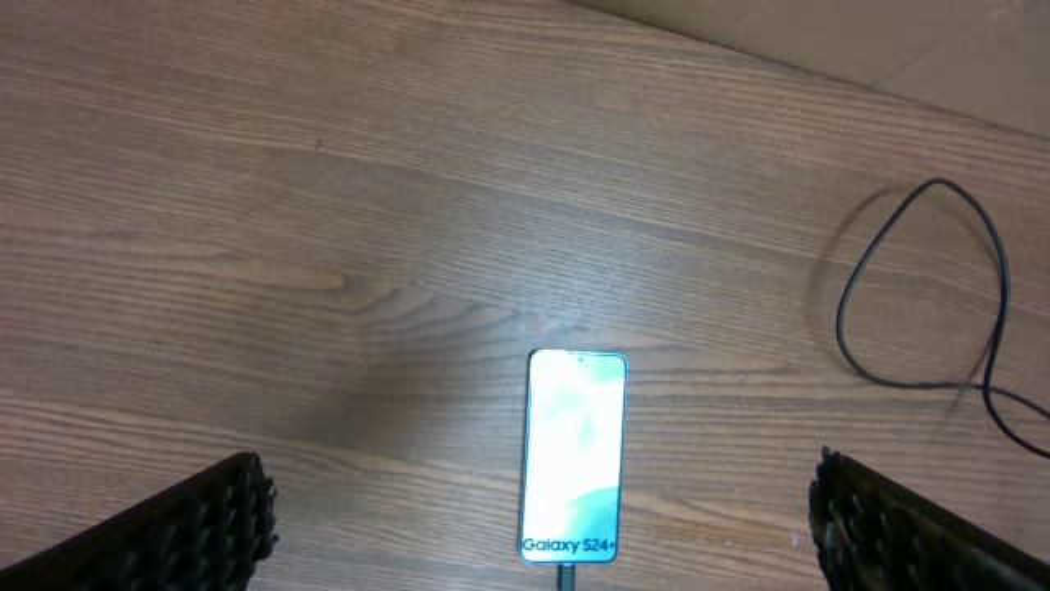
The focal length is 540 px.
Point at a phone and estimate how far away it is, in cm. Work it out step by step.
Location: (578, 378)
Endpoints: (525, 455), (620, 460)
Size in the image = sqrt((620 - 525)^2 + (460 - 455)^2) = 95 px
Physical size: about 7.3 cm
Distance = focal length * physical size / size in the image = 540 * 7.3 / 95 = 41.5 cm
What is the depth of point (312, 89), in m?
0.393
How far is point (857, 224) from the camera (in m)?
0.458
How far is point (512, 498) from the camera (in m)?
0.399
